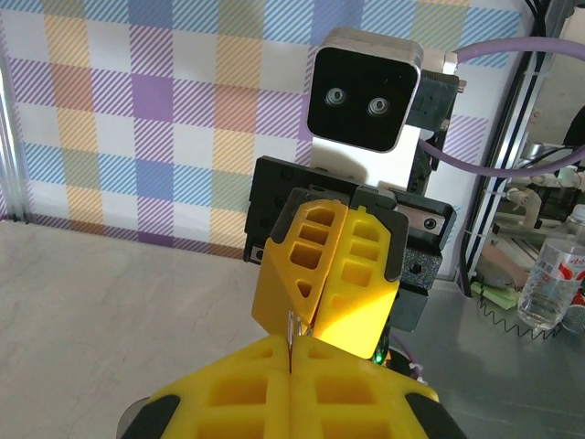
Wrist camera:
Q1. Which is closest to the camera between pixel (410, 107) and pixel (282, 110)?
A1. Pixel (410, 107) is closest.

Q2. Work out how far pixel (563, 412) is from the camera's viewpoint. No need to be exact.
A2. Maybe 48 centimeters.

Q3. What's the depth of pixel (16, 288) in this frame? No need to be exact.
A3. Estimated at 59 centimeters.

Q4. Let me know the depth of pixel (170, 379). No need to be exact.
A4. Roughly 46 centimeters from the viewpoint.

